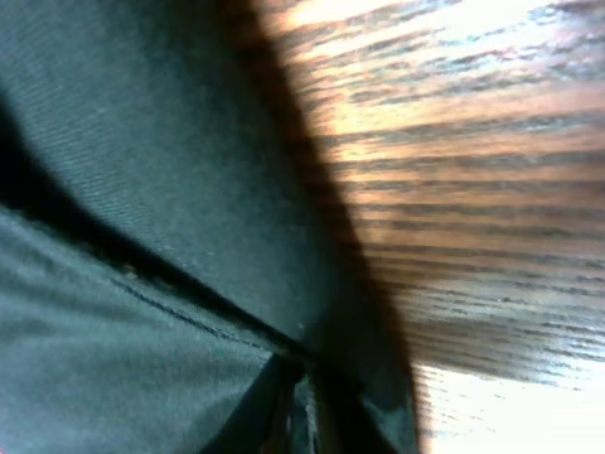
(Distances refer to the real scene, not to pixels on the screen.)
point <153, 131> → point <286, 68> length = 28 millimeters
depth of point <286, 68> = 63 millimeters
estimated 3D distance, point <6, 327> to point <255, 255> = 128 millimeters
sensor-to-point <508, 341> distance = 70 millimeters
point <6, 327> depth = 151 millimeters
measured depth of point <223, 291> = 90 millimeters
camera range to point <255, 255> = 80 millimeters
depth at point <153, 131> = 74 millimeters
